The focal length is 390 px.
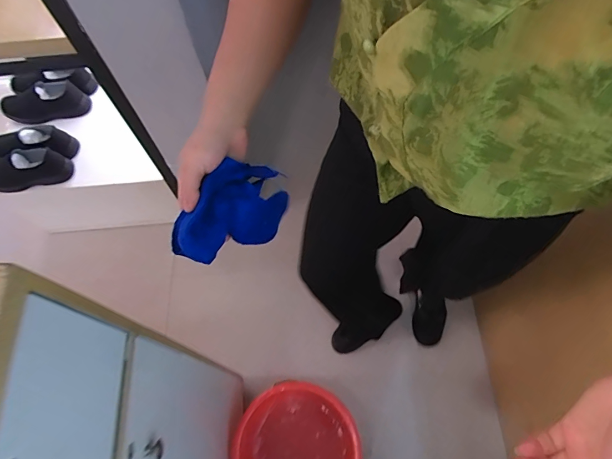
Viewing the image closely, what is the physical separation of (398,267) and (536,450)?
3.493ft

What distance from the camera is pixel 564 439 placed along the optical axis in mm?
328

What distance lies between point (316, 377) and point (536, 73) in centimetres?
110.0

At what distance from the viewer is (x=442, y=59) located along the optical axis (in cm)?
23.5

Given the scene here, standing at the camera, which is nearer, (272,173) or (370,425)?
(272,173)

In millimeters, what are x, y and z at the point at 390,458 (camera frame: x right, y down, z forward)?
(245, 661, 1141)

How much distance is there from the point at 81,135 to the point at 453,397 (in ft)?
4.98

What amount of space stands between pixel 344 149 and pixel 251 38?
0.891ft

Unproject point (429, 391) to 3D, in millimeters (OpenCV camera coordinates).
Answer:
(384, 504, 1227)

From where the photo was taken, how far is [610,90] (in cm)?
20.6

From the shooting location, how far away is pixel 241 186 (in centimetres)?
45.4

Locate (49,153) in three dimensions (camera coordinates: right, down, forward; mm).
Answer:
(-782, -232, 1199)

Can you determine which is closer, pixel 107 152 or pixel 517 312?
pixel 517 312

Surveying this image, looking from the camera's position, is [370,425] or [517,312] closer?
[517,312]

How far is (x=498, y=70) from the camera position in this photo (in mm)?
227

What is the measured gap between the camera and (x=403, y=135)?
0.30 meters

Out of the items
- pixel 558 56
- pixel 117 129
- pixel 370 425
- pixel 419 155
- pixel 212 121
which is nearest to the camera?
pixel 558 56

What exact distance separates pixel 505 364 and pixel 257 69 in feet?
3.38

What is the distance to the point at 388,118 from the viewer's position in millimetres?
302

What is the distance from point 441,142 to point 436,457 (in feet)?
3.81

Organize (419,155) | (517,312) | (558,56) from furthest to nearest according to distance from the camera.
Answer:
(517,312) > (419,155) > (558,56)

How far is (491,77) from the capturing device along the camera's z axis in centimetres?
23.2

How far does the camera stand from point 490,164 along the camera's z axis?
0.30 metres
